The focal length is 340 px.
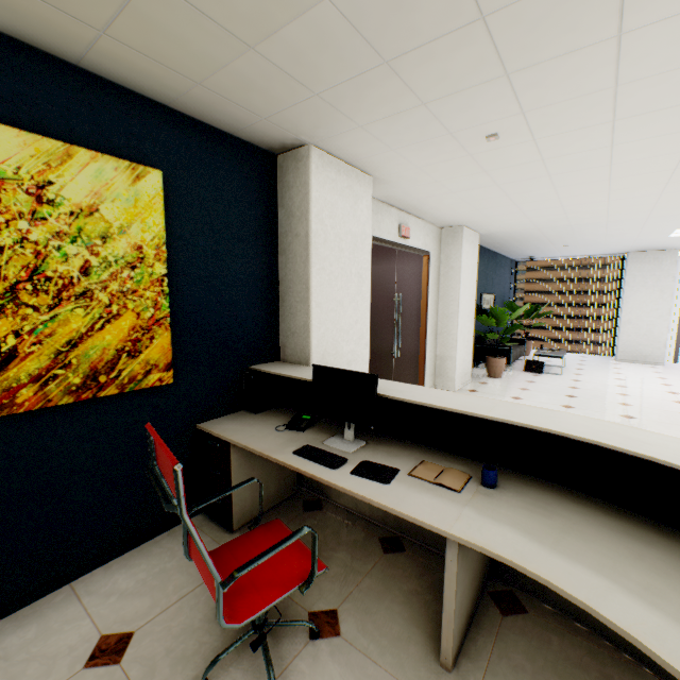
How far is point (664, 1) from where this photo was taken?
145cm

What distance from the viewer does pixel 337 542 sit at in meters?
2.43

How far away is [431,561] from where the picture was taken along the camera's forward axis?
2.26m

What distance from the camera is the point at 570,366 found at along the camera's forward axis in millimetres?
8859

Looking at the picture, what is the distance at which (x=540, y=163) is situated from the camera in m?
3.20

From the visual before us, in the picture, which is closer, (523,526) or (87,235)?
(523,526)

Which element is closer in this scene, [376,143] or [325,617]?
[325,617]

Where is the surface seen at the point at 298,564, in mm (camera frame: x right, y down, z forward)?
(-202, 1084, 1640)

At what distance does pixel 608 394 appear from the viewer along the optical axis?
6.23 m

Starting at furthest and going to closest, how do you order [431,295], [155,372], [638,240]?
1. [638,240]
2. [431,295]
3. [155,372]

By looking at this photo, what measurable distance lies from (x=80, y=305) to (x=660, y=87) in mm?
3676

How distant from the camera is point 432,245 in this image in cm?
600

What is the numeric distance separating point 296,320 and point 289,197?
3.61ft

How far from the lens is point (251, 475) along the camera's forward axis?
2.60m

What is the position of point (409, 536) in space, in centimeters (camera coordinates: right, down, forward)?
(51, 142, 247)

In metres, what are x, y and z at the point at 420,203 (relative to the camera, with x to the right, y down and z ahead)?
(1.09, -1.85, 4.61)

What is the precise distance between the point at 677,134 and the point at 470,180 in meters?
1.60

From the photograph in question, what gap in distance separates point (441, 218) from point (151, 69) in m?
4.47

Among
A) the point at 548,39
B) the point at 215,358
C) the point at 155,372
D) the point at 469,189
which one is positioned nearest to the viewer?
the point at 548,39

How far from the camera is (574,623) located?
1841 millimetres

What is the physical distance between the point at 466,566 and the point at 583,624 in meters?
0.80

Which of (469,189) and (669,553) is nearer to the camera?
(669,553)

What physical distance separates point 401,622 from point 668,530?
1352mm
